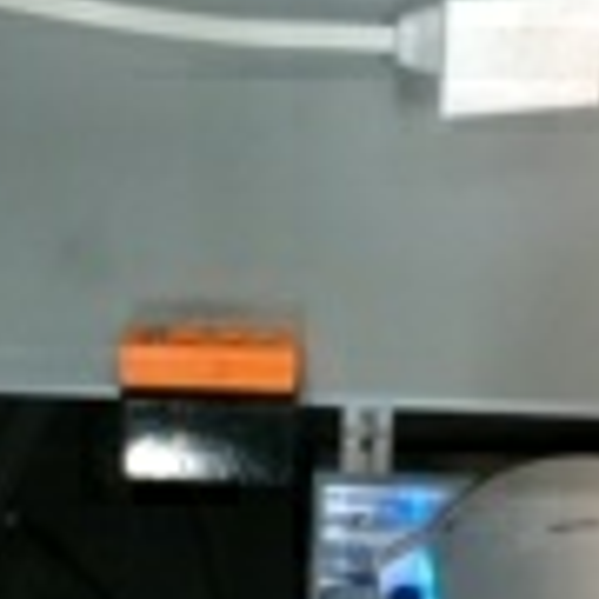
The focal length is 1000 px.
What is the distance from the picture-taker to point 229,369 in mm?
323

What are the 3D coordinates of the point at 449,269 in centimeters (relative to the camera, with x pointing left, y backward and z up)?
(-4.7, -31.9, 0.9)

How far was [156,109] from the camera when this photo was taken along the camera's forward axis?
0.305m

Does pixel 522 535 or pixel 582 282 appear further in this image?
pixel 522 535

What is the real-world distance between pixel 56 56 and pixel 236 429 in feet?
0.417

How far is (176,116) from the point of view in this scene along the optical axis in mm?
305

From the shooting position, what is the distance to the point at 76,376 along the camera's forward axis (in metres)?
0.344

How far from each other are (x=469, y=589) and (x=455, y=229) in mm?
194

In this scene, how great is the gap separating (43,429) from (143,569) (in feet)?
0.441

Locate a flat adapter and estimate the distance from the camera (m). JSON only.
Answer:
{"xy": [522, 49], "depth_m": 0.266}

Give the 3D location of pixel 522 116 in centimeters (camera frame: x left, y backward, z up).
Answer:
(-6.5, -29.8, 5.3)

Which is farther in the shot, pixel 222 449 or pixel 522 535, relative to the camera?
pixel 522 535

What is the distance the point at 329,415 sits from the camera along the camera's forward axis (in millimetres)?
494

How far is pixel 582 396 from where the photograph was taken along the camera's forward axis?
33.5 cm

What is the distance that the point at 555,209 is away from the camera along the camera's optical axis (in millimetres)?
309

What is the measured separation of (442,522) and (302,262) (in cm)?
20.9

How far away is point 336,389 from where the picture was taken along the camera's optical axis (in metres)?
0.341

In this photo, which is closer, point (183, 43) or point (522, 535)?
point (183, 43)
